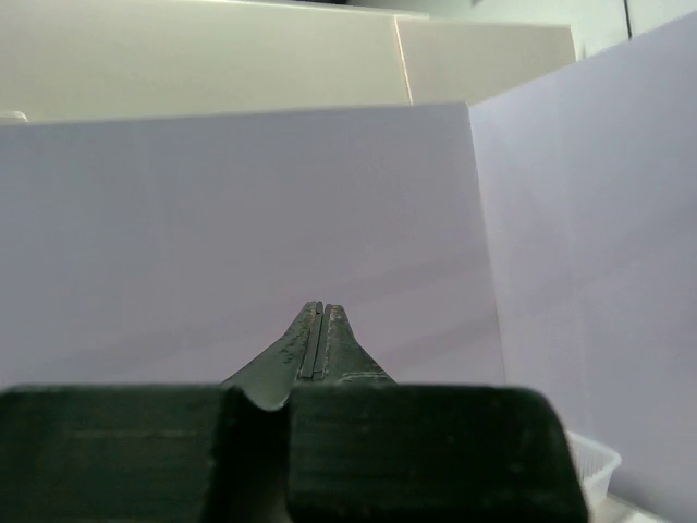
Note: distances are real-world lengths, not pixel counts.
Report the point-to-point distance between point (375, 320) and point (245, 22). 77.5 cm.
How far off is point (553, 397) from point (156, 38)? 126.9 cm.
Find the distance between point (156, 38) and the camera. 91.7 cm.
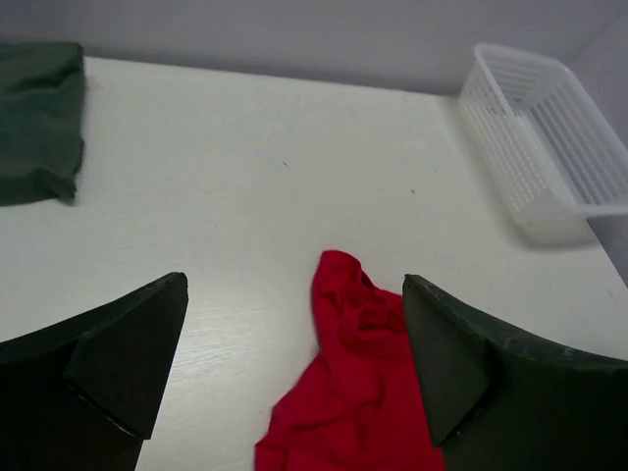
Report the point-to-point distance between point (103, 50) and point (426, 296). 56.0 cm.
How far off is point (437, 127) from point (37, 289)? 64.7 cm.
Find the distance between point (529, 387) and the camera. 6.3 cm.
